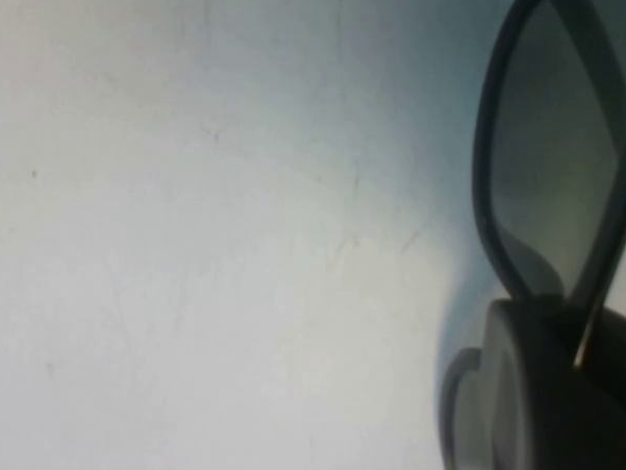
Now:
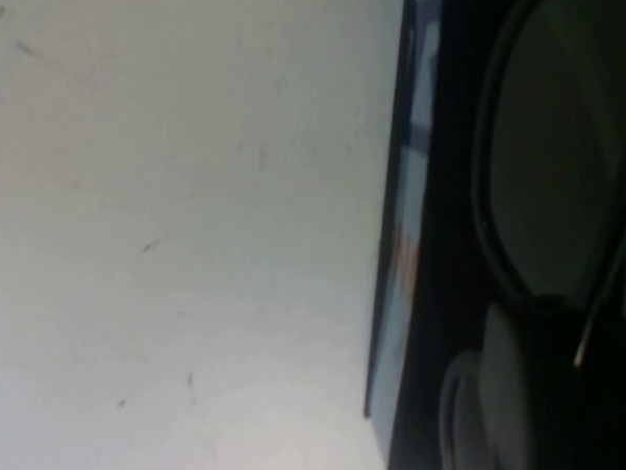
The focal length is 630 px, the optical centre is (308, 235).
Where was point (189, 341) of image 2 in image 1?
out of view
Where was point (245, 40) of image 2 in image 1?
out of view
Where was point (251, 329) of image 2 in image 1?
out of view
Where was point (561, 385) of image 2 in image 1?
on the gripper
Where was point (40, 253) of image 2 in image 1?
out of view
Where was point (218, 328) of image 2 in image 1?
out of view
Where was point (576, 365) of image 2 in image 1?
on the gripper
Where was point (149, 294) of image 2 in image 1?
out of view
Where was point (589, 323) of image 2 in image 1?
on the gripper
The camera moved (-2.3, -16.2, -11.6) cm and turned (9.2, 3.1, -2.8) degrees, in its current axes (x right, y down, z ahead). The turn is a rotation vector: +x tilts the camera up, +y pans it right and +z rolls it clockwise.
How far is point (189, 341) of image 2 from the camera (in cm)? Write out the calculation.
In image 1: out of view, so can't triangulate
Estimated depth ≈ 20.7 cm
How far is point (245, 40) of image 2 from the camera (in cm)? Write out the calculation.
In image 1: out of view, so can't triangulate
Estimated depth ≈ 18.7 cm
